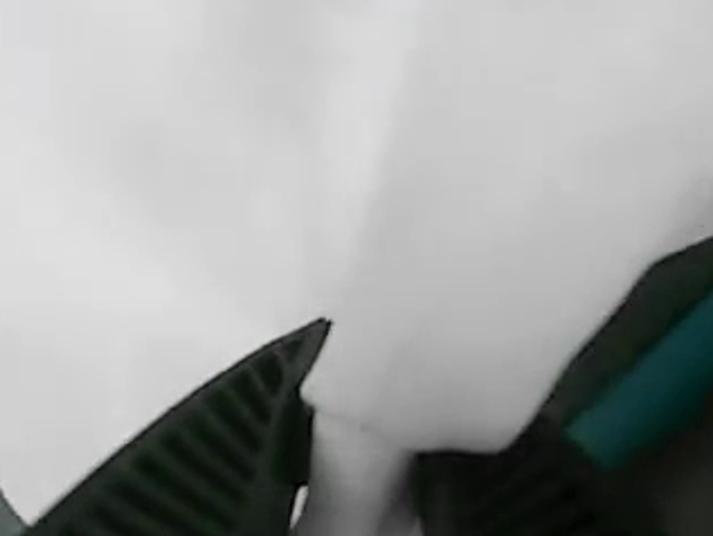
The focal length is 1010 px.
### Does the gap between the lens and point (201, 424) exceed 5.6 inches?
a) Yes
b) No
b

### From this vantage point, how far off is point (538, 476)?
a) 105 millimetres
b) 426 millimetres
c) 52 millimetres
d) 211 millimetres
a

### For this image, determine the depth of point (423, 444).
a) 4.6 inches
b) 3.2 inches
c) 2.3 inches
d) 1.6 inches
a

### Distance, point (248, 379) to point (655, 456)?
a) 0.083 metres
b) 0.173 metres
a

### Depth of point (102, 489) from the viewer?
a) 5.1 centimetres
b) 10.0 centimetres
b

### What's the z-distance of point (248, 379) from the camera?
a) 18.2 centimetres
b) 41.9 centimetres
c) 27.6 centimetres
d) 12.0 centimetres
d

